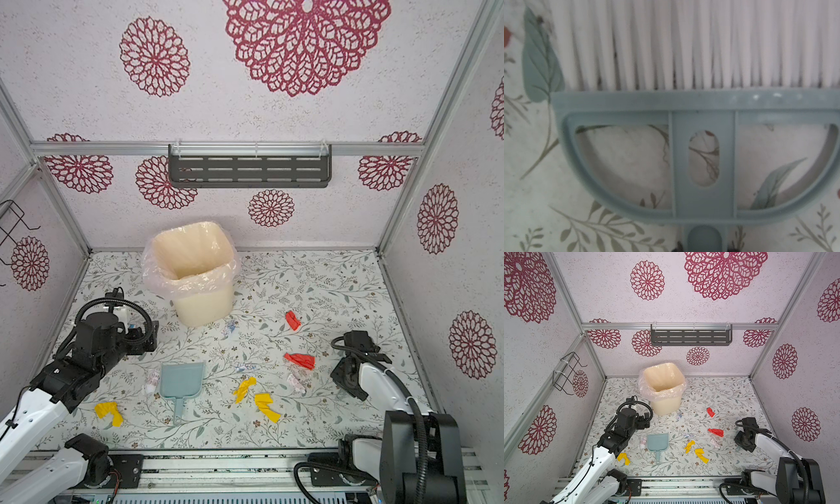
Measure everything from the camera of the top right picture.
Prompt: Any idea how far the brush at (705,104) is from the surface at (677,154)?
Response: 21 millimetres.

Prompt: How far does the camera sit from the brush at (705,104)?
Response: 76 millimetres.

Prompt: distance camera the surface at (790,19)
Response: 71 millimetres.

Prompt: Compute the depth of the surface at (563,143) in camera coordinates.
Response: 92 millimetres.

